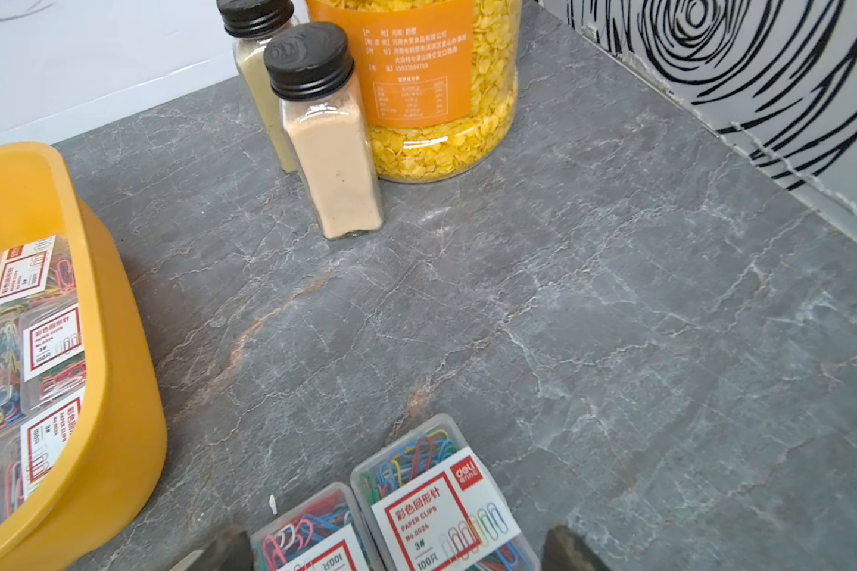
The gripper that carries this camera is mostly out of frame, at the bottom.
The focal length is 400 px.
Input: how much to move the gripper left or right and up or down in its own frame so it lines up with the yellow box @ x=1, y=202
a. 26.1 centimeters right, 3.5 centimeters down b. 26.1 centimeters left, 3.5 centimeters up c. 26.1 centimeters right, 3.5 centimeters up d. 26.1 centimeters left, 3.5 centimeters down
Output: b
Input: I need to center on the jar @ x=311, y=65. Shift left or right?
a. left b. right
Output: a
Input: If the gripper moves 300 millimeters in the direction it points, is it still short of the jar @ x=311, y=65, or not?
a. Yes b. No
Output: b
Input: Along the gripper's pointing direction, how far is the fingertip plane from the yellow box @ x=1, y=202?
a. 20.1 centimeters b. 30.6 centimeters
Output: a
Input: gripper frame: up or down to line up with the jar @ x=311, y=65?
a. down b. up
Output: b
